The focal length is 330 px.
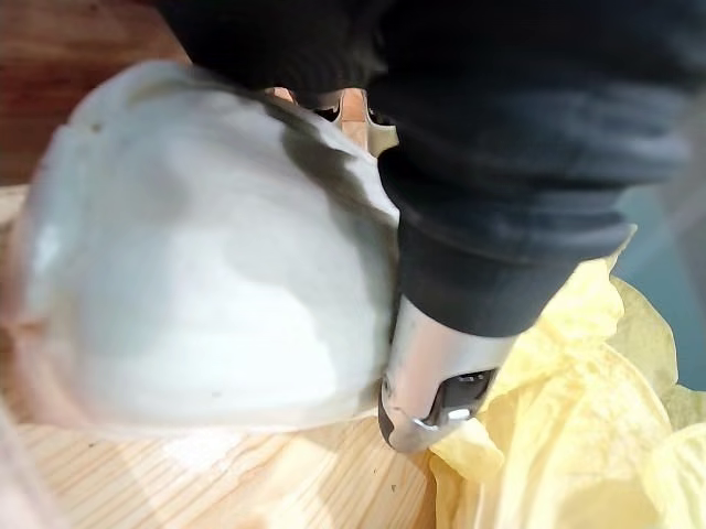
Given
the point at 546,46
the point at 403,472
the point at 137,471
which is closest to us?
the point at 546,46

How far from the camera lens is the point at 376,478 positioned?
0.152m

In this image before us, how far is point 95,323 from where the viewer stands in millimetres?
61

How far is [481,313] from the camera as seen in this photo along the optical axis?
0.216 feet

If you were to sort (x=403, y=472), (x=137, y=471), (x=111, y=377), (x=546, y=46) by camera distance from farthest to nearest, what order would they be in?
(x=403, y=472)
(x=137, y=471)
(x=111, y=377)
(x=546, y=46)

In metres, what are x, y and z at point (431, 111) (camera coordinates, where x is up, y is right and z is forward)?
(0.025, 0.011, 0.051)

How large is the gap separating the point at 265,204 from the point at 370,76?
0.106 feet

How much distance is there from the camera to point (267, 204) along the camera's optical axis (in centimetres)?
7.1

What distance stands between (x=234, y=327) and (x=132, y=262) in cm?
2.2

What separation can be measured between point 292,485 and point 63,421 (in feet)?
0.266

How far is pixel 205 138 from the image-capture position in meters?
0.072

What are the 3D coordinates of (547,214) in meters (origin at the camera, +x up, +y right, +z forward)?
(0.010, 0.030, 0.054)

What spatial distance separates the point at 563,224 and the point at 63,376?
0.309ft

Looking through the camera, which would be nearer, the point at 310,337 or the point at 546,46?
the point at 546,46

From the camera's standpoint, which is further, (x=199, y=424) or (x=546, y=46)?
(x=199, y=424)

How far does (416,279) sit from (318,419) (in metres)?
0.041

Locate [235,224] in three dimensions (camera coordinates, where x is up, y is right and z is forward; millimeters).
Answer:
(10, -26, 68)

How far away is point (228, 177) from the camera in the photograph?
0.070 meters

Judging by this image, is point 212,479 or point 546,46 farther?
point 212,479

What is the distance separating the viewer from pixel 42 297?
0.203 ft

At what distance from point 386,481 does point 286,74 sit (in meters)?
0.165

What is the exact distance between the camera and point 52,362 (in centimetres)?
6.4

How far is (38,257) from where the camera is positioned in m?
0.061
